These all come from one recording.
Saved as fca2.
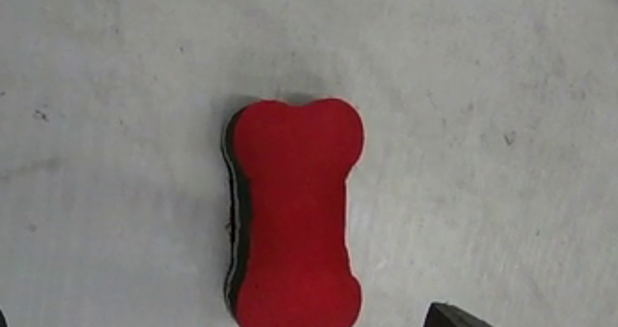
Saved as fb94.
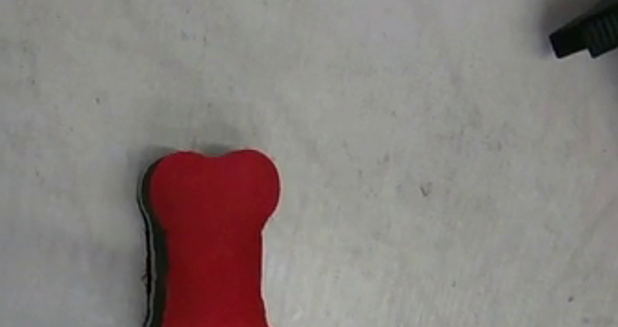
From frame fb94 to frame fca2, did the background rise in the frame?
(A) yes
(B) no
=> A
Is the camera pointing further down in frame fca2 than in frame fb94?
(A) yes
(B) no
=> A
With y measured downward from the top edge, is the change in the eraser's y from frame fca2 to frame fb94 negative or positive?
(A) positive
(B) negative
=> A
